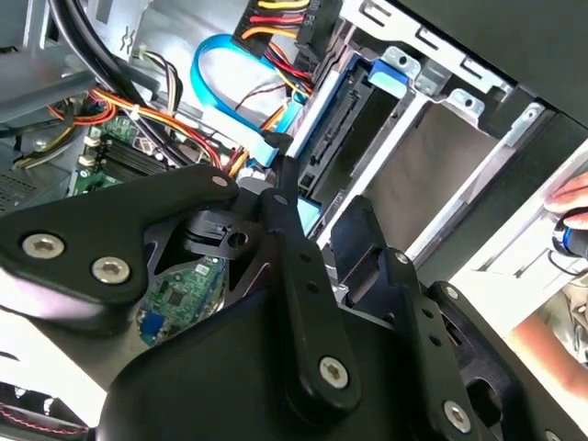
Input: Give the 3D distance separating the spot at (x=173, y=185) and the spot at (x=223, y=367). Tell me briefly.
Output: About 5.3 cm, straight-line.
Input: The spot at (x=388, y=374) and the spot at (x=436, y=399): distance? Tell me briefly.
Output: Best guess: 1.2 cm.
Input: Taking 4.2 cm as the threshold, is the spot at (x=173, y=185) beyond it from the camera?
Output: Yes
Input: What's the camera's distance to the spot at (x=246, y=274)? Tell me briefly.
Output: 10.6 cm from the camera.
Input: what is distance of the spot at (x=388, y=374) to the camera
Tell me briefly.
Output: It's 7.8 cm away.
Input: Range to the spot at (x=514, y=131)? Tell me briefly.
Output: About 15.6 cm.
